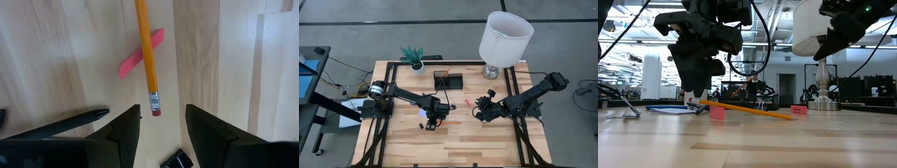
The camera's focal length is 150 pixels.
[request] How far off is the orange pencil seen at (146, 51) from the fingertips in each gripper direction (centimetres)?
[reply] Roughly 1.3 centimeters to the left, 4.1 centimeters up and 1.2 centimeters forward.
